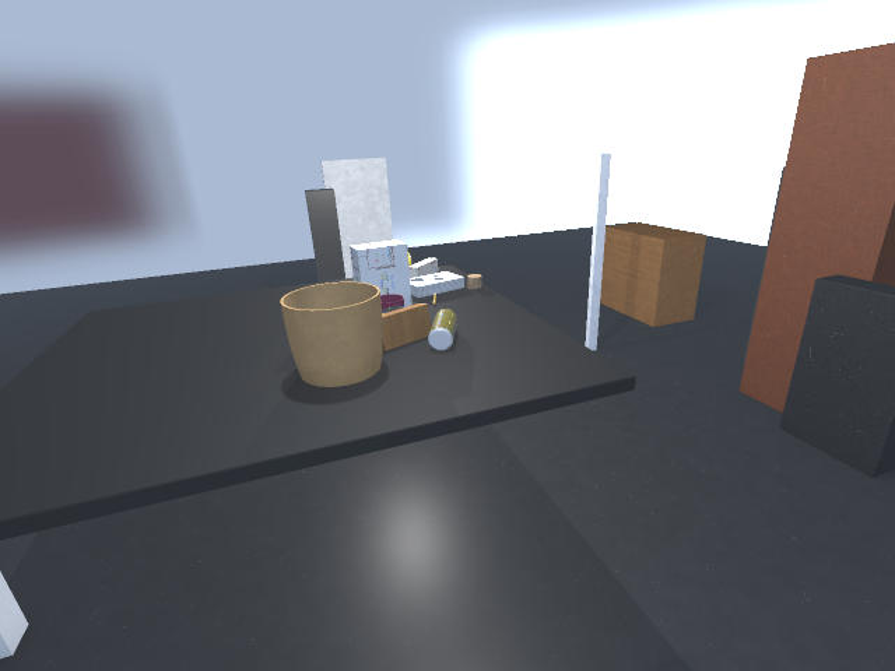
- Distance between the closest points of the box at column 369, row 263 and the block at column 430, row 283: 43 mm
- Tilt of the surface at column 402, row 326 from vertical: 10°
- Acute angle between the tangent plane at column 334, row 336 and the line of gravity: 2°
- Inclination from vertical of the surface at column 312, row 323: 1°
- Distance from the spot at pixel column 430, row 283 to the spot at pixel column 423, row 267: 182 mm
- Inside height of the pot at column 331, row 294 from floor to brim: 150 mm
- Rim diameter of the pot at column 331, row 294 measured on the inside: 177 mm
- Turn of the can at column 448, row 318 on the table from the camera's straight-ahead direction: 7°
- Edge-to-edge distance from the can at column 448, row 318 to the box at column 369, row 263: 201 mm
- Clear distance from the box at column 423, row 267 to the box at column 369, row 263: 196 mm
